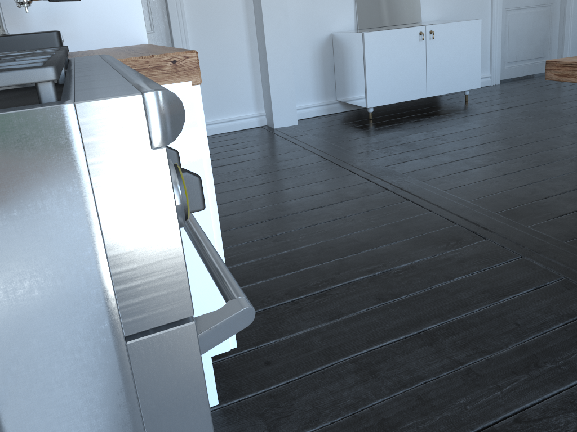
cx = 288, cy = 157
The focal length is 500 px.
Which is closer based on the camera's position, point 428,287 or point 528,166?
point 428,287

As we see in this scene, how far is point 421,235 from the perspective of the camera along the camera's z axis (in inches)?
80.9

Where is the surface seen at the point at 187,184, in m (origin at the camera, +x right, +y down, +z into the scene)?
(-0.09, 0.03, 0.46)

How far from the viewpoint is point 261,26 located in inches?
160

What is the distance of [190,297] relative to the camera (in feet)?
1.27

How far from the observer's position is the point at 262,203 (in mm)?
2587

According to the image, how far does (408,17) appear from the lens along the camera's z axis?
4.69m

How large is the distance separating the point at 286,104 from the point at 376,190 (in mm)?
1800

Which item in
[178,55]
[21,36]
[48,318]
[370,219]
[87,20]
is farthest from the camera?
[370,219]

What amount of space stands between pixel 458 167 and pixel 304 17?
2.13m

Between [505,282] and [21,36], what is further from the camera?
[505,282]

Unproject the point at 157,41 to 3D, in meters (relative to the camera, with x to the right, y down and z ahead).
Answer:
(-1.04, -0.92, 3.96)

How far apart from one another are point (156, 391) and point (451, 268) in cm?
157

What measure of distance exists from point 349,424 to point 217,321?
35.4 inches

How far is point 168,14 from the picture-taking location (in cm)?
389

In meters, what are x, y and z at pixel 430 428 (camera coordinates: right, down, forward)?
(0.32, 0.62, 1.13)

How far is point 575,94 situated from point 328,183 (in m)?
2.99

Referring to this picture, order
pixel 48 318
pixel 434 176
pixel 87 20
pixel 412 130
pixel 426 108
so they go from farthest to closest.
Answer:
pixel 426 108, pixel 412 130, pixel 434 176, pixel 87 20, pixel 48 318

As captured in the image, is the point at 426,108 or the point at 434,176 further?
the point at 426,108

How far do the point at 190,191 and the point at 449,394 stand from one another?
1.06 meters

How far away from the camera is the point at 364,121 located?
4194 mm

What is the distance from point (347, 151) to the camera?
11.1ft

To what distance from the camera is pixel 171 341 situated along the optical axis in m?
0.39
